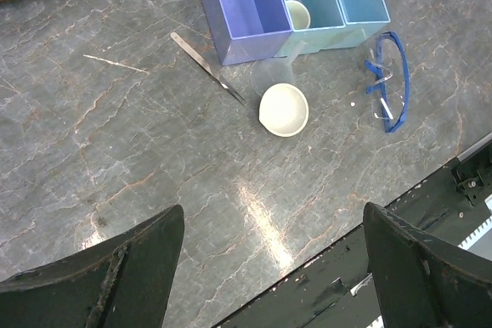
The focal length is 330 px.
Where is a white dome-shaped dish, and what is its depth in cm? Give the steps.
Location: (284, 111)
Opposite edges: (284, 83), (284, 136)
Apparent size = 136 - 83 = 53 px
Real size ≈ 6.6 cm
Depth = focal length · real size / apparent size = 330 · 6.6 / 53 = 41.1 cm
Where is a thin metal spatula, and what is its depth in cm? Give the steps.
Location: (182, 43)
Opposite edges: (171, 33), (245, 103)
Apparent size = √((245 - 171)² + (103 - 33)²) = 102 px
Real size ≈ 12.2 cm
Depth = focal length · real size / apparent size = 330 · 12.2 / 102 = 39.5 cm
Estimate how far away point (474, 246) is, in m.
0.518
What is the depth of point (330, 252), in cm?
43.1
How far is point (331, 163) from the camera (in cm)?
45.2
